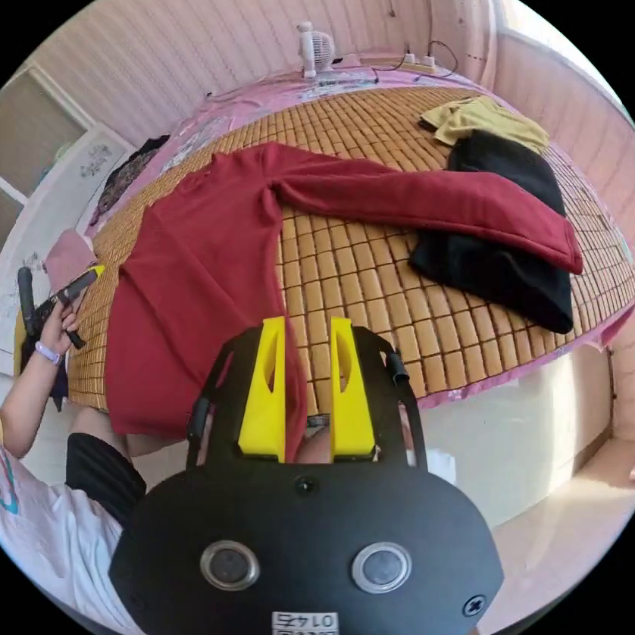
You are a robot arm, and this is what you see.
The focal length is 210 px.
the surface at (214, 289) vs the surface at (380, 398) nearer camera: The surface at (380, 398).
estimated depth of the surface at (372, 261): 230 millimeters.
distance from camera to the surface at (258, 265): 258 millimeters.
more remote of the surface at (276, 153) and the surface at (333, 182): The surface at (276, 153).
